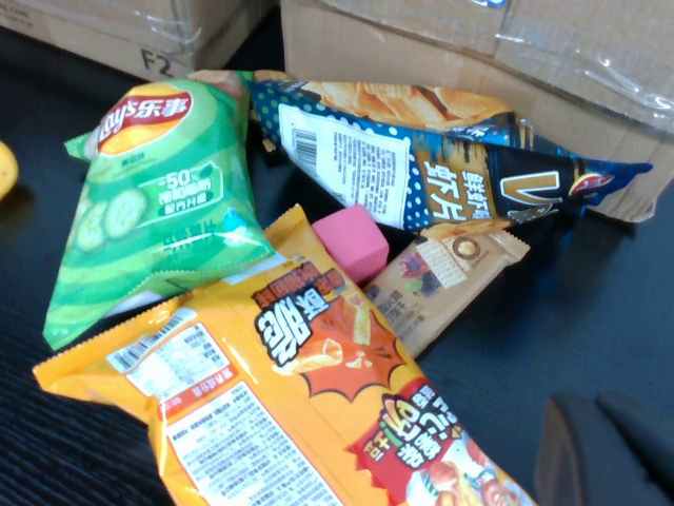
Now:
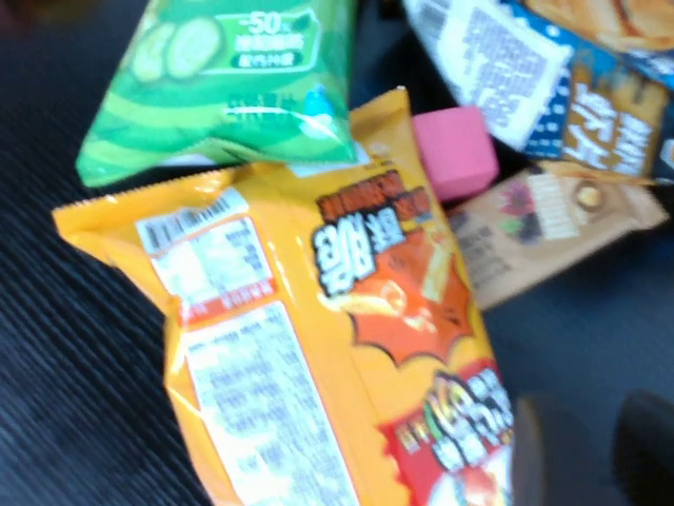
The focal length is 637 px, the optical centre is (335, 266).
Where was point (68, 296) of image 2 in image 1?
[56, 453]
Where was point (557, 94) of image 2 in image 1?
[411, 175]
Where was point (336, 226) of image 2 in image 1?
[272, 310]
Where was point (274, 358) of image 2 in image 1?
[248, 427]
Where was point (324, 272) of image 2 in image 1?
[272, 348]
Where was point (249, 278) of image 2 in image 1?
[211, 369]
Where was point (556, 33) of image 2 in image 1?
[395, 131]
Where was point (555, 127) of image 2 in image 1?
[419, 200]
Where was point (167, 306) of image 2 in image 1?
[147, 412]
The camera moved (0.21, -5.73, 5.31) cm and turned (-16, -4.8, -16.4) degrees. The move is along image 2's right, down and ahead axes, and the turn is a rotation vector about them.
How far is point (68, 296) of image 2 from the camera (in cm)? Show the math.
In image 1: (56, 453)
Lens distortion: small
Corrected for the turn = (56, 453) rotated by (16, 4.8, 16.4) degrees = (109, 196)
Disparity in y = 196 - 296 = -100 px
Pixels from centre = 196 - 266 = -70 px
Depth = (focal length · move down - pixels from centre · move ahead) / disparity = (637 · (-5.73) - (-70) · 5.31) / (-100) = (-3650.01 - (-371.7)) / (-100) = -3278.31 / (-100) = 32.8 cm
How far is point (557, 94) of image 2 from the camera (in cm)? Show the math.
In image 1: (411, 175)
Lens distortion: small
Corrected for the turn = (411, 175) rotated by (16, 4.8, 16.4) degrees = (526, 17)
Disparity in y = 17 - 94 = -77 px
Pixels from centre = 17 - 266 = -249 px
Depth = (focal length · move down - pixels from centre · move ahead) / disparity = (637 · (-5.73) - (-249) · 5.31) / (-77) = (-3650.01 - (-1322.19)) / (-77) = -2327.82 / (-77) = 30.2 cm
